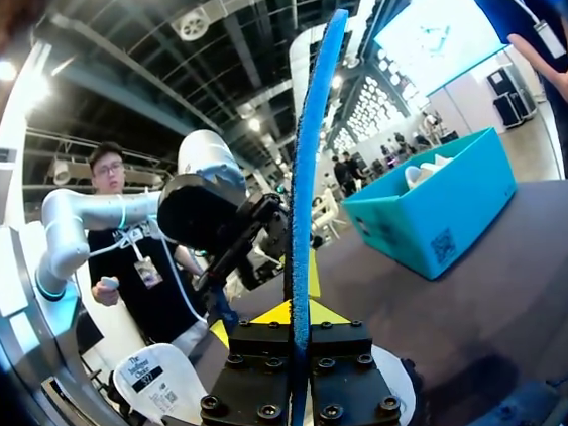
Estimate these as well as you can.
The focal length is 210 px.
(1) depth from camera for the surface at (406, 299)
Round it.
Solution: 26 centimetres
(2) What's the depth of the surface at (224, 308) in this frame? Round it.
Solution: 19 centimetres
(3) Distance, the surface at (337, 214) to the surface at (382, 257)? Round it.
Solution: 247 centimetres
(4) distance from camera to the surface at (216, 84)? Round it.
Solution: 473 centimetres
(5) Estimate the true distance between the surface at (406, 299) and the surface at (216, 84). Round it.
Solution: 607 centimetres
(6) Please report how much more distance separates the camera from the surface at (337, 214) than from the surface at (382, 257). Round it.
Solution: 242 centimetres
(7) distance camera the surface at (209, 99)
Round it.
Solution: 510 centimetres
